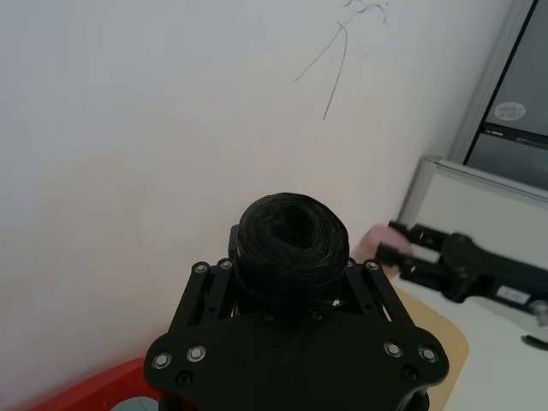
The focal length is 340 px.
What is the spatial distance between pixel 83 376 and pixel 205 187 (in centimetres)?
20.6

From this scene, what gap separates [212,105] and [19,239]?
172mm

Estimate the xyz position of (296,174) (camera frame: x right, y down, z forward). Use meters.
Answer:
(0.030, -0.041, 0.429)

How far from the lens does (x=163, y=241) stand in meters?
0.316

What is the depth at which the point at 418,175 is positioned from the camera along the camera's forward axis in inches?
31.40

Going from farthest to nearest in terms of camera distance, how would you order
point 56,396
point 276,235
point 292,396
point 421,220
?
point 421,220 > point 56,396 > point 276,235 > point 292,396

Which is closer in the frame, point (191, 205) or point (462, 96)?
point (191, 205)

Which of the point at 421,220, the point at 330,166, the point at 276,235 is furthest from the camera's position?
the point at 421,220

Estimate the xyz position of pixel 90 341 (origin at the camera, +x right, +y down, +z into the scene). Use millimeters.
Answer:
(-162, 119, 296)

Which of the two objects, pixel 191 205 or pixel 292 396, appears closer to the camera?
pixel 292 396

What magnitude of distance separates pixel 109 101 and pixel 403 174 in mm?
640

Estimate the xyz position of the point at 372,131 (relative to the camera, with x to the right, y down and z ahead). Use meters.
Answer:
(0.156, -0.118, 0.528)

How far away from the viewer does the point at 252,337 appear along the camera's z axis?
4.73 inches

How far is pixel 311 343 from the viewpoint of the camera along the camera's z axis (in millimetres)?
117

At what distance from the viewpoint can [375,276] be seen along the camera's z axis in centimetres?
15.1

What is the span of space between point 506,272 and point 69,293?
0.347 m

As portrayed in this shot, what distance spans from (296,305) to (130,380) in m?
0.267

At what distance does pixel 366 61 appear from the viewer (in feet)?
1.405

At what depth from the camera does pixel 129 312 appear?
0.320 meters

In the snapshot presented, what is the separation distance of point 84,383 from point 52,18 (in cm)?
29.3

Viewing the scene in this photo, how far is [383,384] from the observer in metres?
0.100

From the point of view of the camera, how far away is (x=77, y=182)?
0.233 m

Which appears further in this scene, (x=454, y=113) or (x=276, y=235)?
(x=454, y=113)
